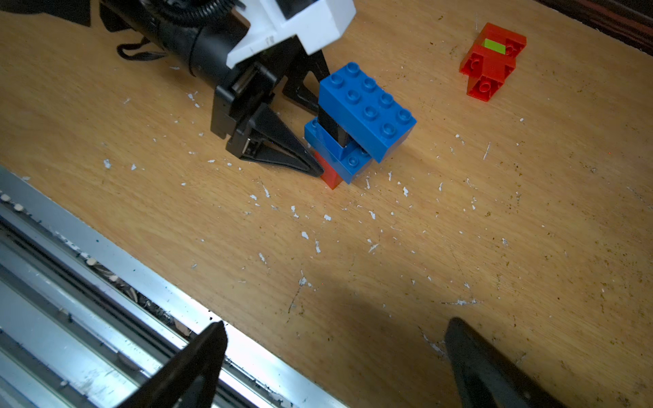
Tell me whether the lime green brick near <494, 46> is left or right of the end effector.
Right, no doubt.
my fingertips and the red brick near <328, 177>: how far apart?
Looks like 16.4 centimetres.
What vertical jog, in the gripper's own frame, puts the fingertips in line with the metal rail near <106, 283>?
The up/down move of the end effector in its own frame that lines it up with the metal rail near <106, 283> is 7.1 centimetres down.
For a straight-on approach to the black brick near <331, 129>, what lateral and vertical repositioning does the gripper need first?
Move 0.1 centimetres to the left and 5.4 centimetres up.
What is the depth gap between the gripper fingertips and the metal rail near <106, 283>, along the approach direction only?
9.6 centimetres.
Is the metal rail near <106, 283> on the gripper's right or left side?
Easy: left.
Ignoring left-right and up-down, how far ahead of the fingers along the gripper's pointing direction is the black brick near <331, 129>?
Approximately 12.9 centimetres.
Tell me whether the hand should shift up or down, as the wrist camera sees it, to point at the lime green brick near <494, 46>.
Up, in the image.
